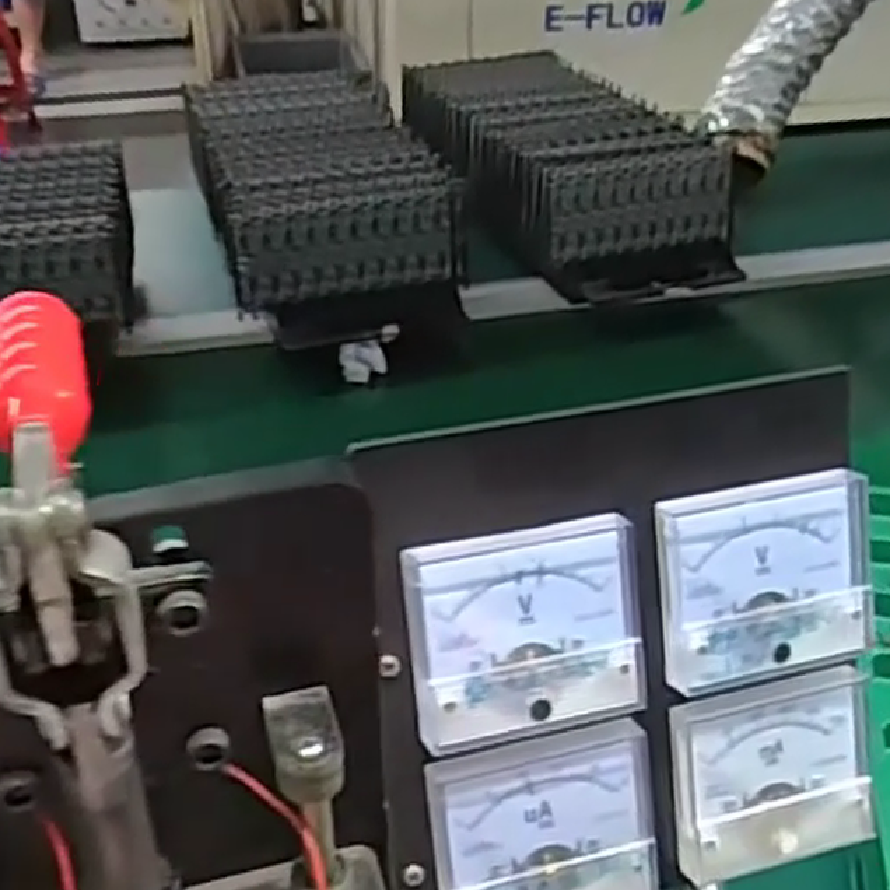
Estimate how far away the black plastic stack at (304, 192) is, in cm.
93.4
